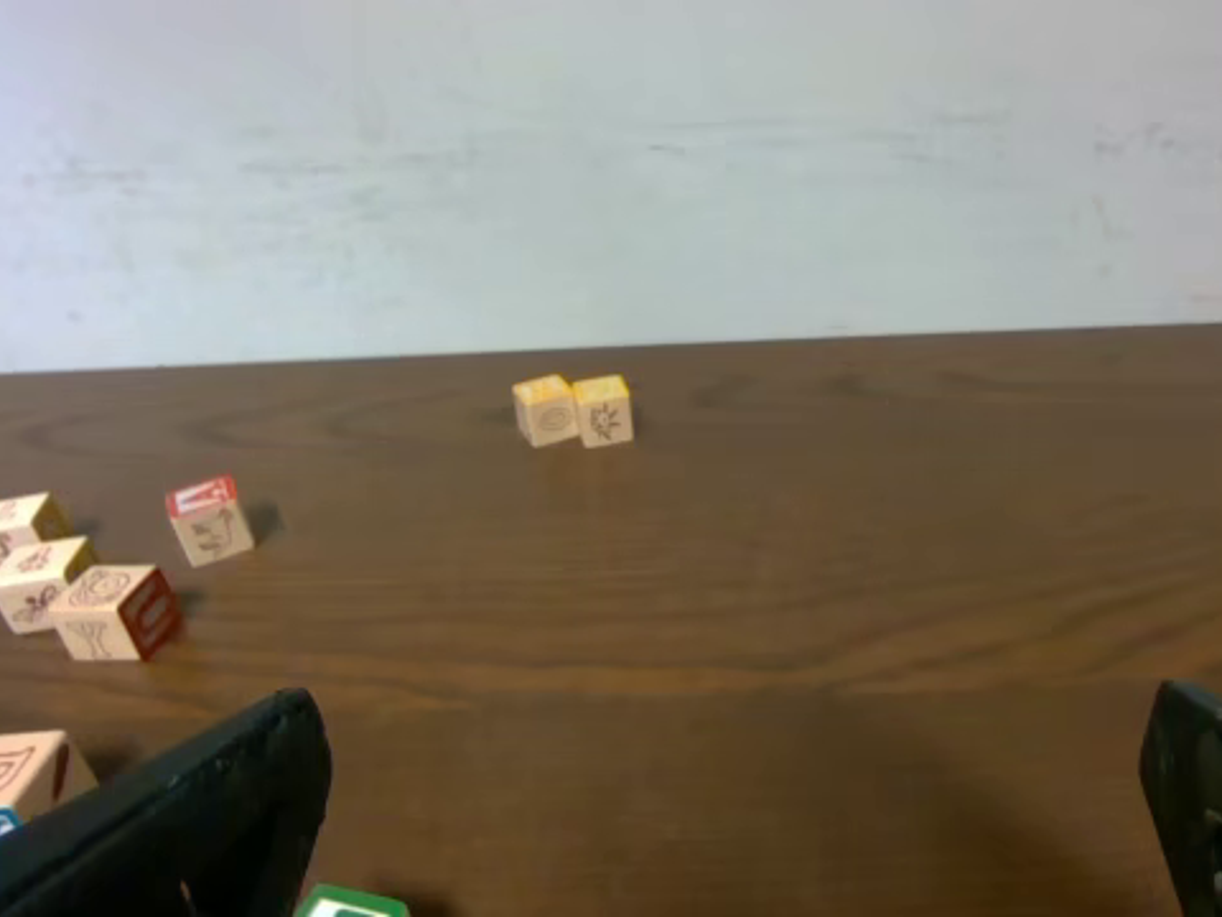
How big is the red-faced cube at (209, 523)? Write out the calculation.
Real span ~ 3.8 cm
Edge pixels: (197, 486), (221, 558)
Apparent span = sqrt((221 - 197)**2 + (558 - 486)**2) = 76 px
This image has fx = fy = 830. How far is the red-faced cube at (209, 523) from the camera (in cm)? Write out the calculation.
Distance from the camera = focal length * real span / apparent span = 830 * 3.8 / 76 = 41.5 cm
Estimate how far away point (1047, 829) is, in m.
0.265
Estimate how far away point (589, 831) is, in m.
0.272
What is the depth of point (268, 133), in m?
0.546
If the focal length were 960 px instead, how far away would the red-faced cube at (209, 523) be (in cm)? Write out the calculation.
Distance from the camera = focal length * real span / apparent span = 960 * 3.8 / 76 = 48.0 cm
